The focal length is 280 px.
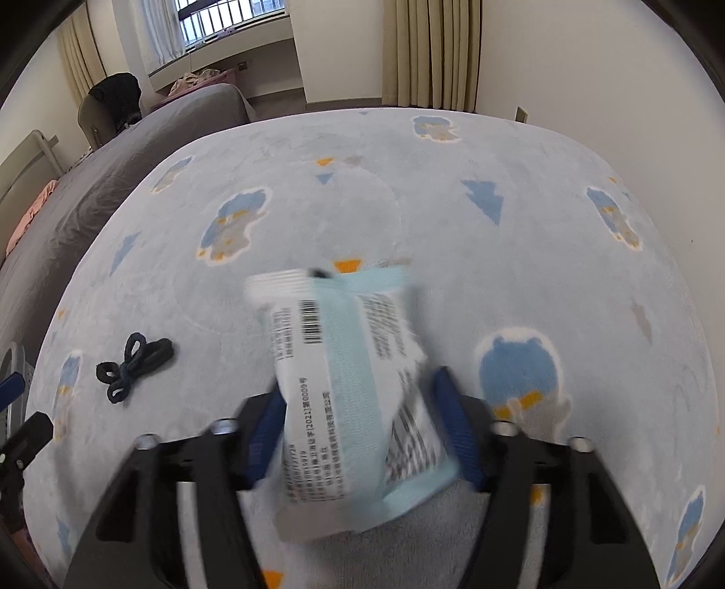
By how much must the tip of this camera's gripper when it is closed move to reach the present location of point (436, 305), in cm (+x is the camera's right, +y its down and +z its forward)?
(3.6, -3.9, 1.2)

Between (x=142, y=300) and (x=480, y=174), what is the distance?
0.294 meters

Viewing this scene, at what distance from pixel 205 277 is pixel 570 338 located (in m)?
0.230

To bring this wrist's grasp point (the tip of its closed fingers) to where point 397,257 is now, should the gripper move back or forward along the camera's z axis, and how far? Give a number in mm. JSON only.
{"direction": "forward", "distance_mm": 31}

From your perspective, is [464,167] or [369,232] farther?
[464,167]

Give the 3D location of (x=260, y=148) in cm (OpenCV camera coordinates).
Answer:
(-12.0, -18.6, 26.7)

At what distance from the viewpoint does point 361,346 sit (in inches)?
4.03

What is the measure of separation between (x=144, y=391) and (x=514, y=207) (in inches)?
11.23

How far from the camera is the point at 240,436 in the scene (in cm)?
7.1

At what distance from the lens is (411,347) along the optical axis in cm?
11.0

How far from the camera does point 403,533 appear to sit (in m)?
0.087

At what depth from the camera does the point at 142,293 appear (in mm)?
168

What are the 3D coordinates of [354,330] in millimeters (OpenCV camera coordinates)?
(-4, 8, 106)

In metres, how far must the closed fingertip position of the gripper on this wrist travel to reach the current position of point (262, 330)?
0.062

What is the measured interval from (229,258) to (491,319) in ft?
0.554

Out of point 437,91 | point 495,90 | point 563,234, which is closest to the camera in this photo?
point 563,234

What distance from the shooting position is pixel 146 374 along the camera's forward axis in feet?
0.434

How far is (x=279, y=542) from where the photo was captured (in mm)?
86

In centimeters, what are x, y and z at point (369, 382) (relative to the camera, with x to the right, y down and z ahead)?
(0.2, 2.5, 9.6)

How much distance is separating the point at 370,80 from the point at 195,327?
178.5 centimetres

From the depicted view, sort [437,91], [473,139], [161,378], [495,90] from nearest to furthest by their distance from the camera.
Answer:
[161,378] < [473,139] < [495,90] < [437,91]

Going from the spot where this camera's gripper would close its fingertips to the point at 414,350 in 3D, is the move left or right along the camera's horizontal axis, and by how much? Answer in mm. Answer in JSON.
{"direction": "right", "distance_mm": 19}

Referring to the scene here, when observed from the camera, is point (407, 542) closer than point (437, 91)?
Yes

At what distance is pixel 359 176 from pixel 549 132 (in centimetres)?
31.1

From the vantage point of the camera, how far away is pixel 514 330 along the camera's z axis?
130 millimetres

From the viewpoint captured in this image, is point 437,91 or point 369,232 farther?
point 437,91

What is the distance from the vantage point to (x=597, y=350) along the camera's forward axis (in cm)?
11.7
